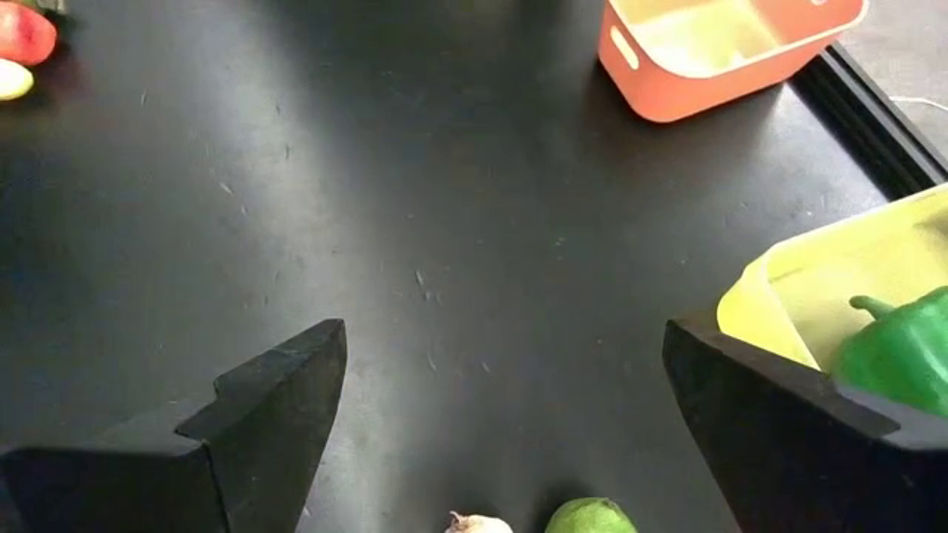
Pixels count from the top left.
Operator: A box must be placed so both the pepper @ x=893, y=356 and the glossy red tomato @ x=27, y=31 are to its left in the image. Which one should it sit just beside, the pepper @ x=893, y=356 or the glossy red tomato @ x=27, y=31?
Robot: the pepper
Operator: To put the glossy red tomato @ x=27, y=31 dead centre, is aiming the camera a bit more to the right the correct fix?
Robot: no
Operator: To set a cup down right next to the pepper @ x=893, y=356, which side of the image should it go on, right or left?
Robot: right
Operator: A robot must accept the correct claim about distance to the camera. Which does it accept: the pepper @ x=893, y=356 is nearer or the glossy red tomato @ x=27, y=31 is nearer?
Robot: the pepper is nearer
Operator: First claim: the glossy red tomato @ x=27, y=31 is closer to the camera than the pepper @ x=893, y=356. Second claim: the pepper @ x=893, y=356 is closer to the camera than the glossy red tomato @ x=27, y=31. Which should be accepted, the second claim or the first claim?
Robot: the second claim
